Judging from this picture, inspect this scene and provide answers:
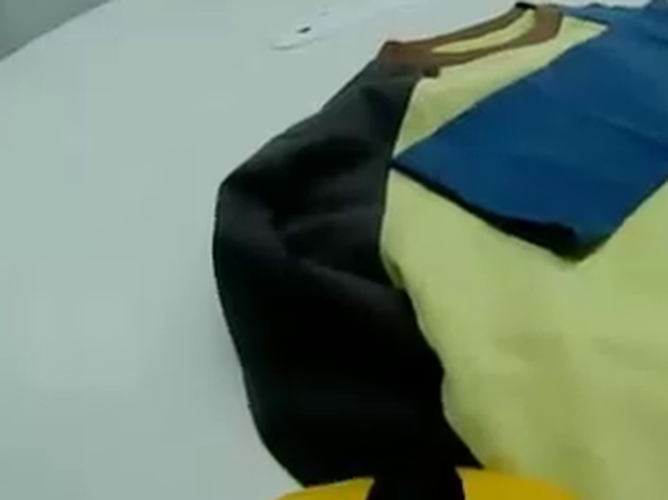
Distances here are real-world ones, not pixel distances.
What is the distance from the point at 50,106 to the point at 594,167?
18.07 inches

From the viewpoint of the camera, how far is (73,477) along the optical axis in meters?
0.145

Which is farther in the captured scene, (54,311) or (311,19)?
(311,19)

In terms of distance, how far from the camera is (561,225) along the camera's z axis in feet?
0.539

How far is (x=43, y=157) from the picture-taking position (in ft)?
1.077

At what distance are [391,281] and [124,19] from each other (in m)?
0.624

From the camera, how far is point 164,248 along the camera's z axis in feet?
0.710

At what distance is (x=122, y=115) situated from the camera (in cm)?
33.8

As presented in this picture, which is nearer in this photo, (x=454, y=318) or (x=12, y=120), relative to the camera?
(x=454, y=318)

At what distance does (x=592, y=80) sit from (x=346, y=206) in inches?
6.40

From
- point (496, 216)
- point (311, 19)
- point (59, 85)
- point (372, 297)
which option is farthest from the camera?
point (59, 85)

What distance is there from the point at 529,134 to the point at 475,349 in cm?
11.8

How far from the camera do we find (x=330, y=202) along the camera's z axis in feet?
0.607

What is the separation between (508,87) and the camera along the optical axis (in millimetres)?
237

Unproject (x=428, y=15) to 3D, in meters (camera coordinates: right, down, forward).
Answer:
(0.069, -0.185, 0.354)

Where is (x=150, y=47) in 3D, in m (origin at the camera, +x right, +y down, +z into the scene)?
(-0.189, -0.199, 0.444)

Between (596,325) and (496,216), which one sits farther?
(496,216)

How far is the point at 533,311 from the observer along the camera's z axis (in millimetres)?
145

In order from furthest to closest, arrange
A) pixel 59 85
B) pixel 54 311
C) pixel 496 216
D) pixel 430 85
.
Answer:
pixel 59 85 → pixel 430 85 → pixel 54 311 → pixel 496 216

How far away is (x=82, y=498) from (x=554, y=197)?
205mm

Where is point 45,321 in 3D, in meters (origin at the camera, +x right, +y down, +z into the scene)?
(-0.137, 0.032, 0.203)

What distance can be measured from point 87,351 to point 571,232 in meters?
0.194

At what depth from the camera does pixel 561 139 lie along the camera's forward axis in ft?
0.657
